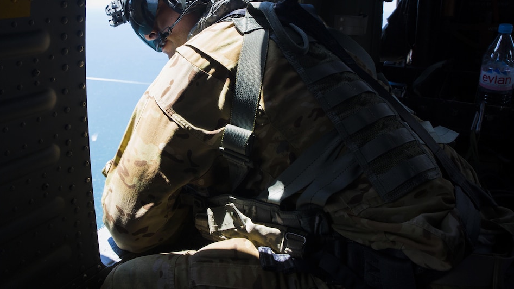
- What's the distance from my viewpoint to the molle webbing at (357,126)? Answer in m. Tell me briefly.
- 0.982 meters, roughly.
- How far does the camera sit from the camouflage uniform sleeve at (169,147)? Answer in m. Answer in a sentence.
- That's 1.043 meters.
